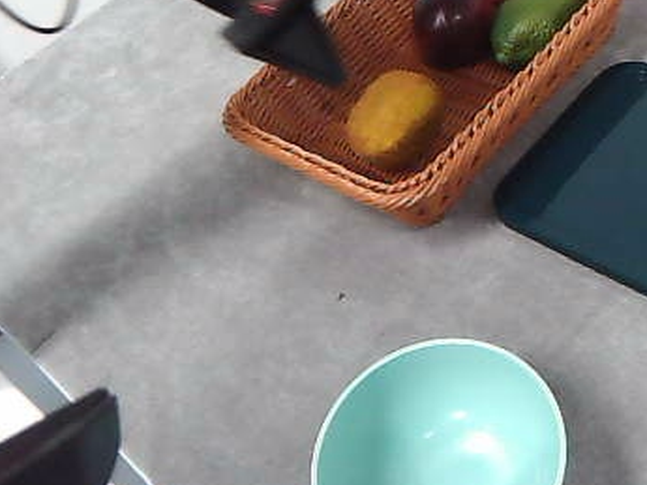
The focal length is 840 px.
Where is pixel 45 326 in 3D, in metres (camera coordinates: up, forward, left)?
(-0.057, 0.609, 0.187)

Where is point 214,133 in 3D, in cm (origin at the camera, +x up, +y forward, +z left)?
(8.7, 68.5, 8.6)

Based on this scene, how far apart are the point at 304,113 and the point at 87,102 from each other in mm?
240

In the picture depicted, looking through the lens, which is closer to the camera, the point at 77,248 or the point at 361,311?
the point at 361,311

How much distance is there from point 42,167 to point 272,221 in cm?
23.8

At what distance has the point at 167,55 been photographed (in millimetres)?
780

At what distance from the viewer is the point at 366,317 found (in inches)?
20.49

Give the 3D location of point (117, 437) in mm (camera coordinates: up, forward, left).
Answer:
(-29, 132, 30)

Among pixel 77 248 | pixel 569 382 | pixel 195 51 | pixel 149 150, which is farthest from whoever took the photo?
pixel 195 51

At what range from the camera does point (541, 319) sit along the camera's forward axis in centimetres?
47.6

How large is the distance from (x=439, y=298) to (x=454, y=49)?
194 millimetres

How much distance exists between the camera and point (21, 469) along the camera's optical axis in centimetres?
10.4

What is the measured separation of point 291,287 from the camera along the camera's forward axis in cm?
55.5

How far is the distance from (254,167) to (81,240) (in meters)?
0.137

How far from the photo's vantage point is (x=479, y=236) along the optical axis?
52.9cm

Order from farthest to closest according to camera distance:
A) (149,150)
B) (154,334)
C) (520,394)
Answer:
(149,150) > (154,334) > (520,394)

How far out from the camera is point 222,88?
2.358ft

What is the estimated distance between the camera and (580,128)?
0.551m

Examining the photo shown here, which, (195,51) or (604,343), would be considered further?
(195,51)

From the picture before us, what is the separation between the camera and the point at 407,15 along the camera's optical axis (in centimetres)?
65.6

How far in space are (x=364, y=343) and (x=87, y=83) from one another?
422 millimetres

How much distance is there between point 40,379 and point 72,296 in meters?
0.062

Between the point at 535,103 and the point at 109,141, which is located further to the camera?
the point at 109,141
